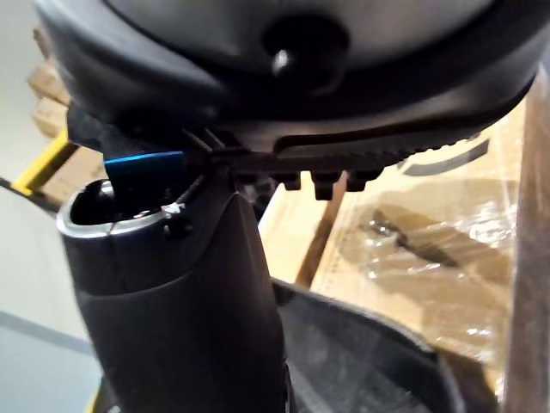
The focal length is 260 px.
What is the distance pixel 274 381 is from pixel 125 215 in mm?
64

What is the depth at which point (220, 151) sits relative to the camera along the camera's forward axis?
0.069 metres

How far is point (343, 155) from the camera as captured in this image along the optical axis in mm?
74

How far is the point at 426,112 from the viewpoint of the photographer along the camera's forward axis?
60mm

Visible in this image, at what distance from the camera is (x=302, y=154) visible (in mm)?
75

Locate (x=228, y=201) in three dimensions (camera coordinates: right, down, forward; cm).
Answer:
(-1.3, -0.2, 6.5)

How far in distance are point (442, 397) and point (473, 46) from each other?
0.307ft

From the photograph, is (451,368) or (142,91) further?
(451,368)

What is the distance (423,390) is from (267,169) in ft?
0.282

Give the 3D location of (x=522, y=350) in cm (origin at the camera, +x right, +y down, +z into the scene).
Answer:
(8.9, 5.1, 9.2)

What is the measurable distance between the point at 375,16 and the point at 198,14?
3.3 centimetres

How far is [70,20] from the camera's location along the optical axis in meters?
0.051

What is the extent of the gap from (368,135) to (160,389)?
0.083m

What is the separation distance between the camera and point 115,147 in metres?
0.065

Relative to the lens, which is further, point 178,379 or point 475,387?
point 475,387

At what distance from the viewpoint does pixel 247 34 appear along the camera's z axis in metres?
0.052

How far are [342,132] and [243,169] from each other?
0.029 m

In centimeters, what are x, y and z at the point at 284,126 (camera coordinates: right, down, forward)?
(0.1, -2.1, 6.5)

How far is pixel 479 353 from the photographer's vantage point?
0.323 feet

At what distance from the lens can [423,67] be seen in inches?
2.14

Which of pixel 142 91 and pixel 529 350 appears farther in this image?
pixel 529 350
